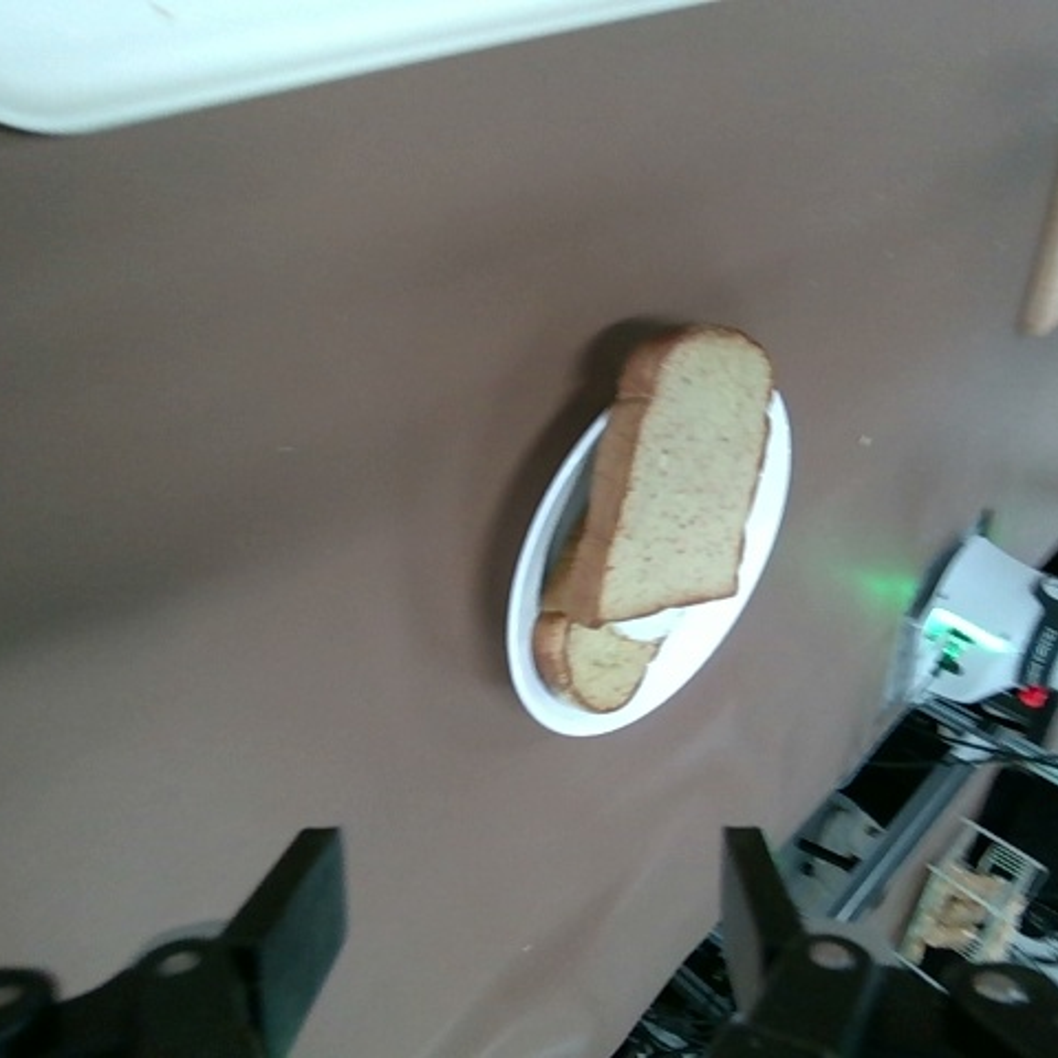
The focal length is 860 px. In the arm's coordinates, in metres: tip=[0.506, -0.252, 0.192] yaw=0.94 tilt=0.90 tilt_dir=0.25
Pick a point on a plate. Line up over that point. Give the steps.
Plate: pixel (699, 627)
Spot straight below the gripper: (143, 495)
Error right in the picture ≈ 0.271 m
Error up in the picture ≈ -0.208 m
Picture right, in the arm's axes = (cos(yaw), sin(yaw)) = (cos(0.94), sin(0.94)) = (0.590, 0.808)
Picture up, in the arm's axes = (-sin(yaw), cos(yaw)) = (-0.808, 0.590)
Move = error right × picture right + error up × picture up = 0.271 × (0.590, 0.808) + (-0.208) × (-0.808, 0.590) = (0.328, 0.096) m
Goal = tip + move = (0.506, -0.252) + (0.328, 0.096) = (0.834, -0.156) m
Distance to move = √(0.328² + 0.096²) = 0.342 m
Lined up before the move (within 0.02 m)? 0.342 ≥ 0.02, so no
